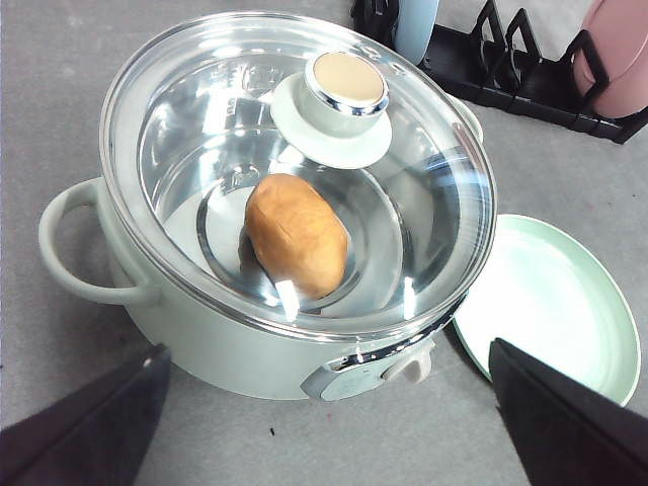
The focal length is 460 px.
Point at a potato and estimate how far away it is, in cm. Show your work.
Pixel: (296, 232)
Edge pixels: (258, 185), (334, 287)
Apparent size = sqrt((334 - 258)**2 + (287 - 185)**2) = 127 px
Real size ~ 8.5 cm
Depth = focal length * real size / apparent size = 460 * 8.5 / 127 = 30.8 cm
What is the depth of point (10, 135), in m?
0.38
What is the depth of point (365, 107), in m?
0.23
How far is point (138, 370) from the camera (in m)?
0.11
